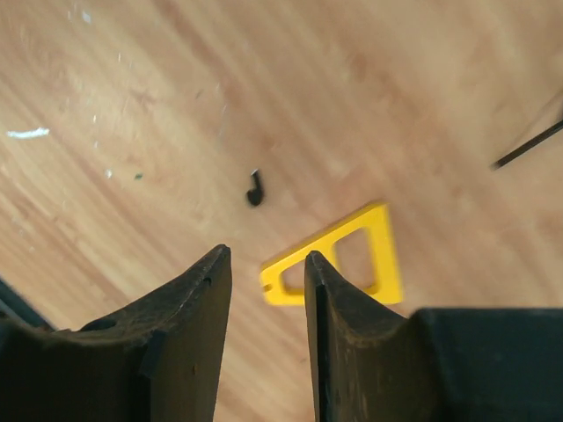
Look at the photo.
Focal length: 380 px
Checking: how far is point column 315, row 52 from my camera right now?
32 centimetres
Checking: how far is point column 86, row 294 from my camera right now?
34 centimetres
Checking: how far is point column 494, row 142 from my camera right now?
35 centimetres
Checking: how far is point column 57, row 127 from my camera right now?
31 centimetres
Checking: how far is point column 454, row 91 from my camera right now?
33 centimetres
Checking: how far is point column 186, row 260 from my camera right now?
35 centimetres
